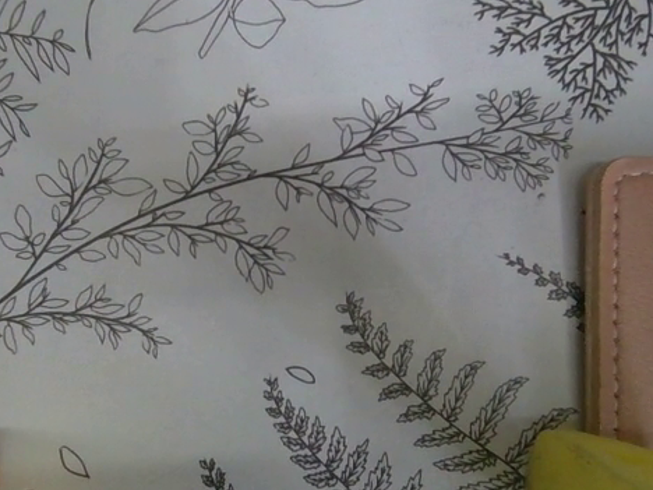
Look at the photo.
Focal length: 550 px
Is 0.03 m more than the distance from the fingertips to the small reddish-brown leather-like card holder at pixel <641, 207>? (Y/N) N
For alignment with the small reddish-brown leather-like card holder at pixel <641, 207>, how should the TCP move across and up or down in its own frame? right by 0.064 m and up by 0.041 m
